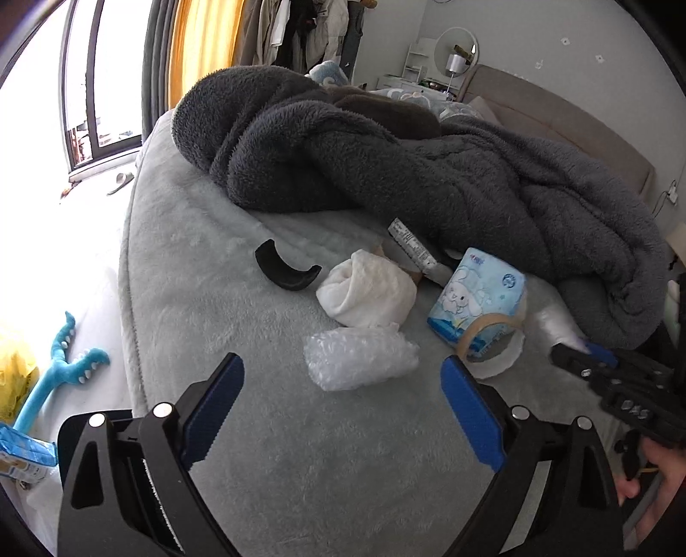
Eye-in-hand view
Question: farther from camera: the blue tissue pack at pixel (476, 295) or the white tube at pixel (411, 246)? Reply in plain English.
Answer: Of the blue tissue pack at pixel (476, 295) and the white tube at pixel (411, 246), the one with the larger depth is the white tube.

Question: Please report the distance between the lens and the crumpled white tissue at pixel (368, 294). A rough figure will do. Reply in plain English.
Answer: The camera is separated from the crumpled white tissue at pixel (368, 294) by 17 cm.

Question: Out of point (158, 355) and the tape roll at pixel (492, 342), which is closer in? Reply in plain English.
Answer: Measured from the camera, the closer of point (158, 355) and the tape roll at pixel (492, 342) is point (158, 355).

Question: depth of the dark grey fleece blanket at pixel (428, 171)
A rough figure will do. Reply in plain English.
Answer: The distance between the lens and the dark grey fleece blanket at pixel (428, 171) is 27 cm.

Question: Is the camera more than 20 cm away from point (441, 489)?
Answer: no

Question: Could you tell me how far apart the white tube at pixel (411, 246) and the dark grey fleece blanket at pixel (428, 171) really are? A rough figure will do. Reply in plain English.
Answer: From the white tube at pixel (411, 246) to the dark grey fleece blanket at pixel (428, 171) it is 11 cm.

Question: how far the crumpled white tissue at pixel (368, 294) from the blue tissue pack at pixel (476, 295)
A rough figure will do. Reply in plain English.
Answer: The distance of the crumpled white tissue at pixel (368, 294) from the blue tissue pack at pixel (476, 295) is about 9 cm.

